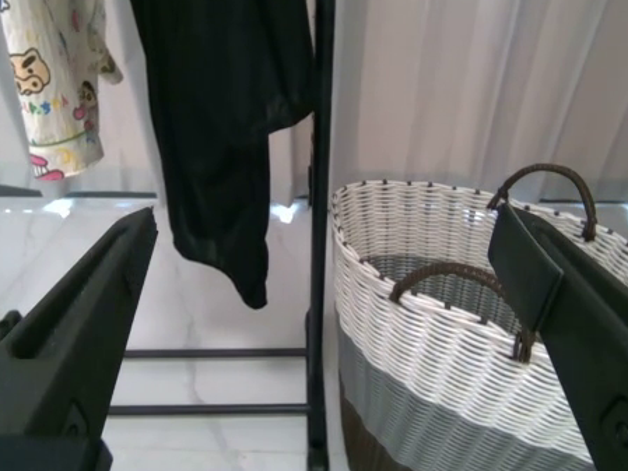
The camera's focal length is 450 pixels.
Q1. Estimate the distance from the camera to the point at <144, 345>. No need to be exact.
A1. 1.04 m

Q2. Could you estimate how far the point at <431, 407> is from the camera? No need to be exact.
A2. 0.56 m

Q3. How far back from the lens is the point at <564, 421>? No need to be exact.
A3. 0.48 m

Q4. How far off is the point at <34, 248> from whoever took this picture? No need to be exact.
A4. 1.32 m

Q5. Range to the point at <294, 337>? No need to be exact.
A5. 1.08 m

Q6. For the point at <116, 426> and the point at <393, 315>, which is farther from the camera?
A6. the point at <116, 426>

